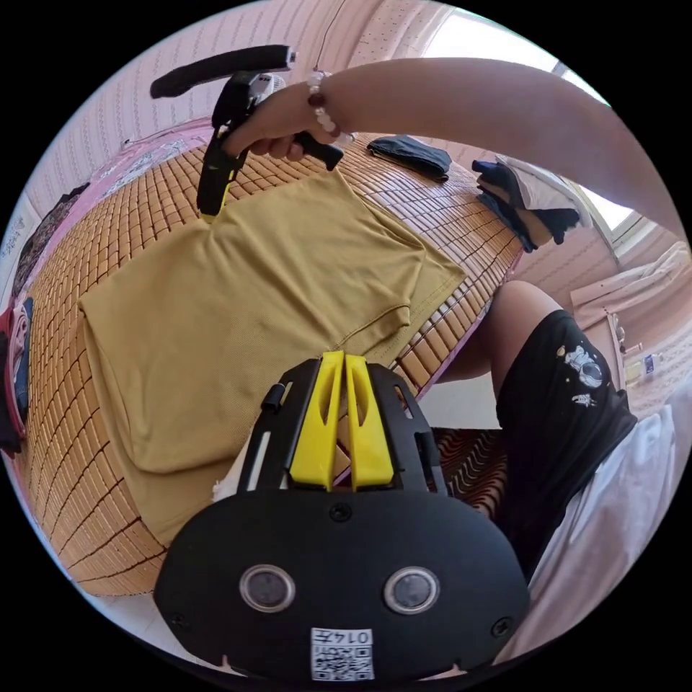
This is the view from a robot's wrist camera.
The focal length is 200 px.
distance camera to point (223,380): 6 inches.
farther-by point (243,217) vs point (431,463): 6 inches.
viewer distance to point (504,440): 9 inches.
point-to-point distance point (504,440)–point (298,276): 14 inches.
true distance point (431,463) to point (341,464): 4 inches.
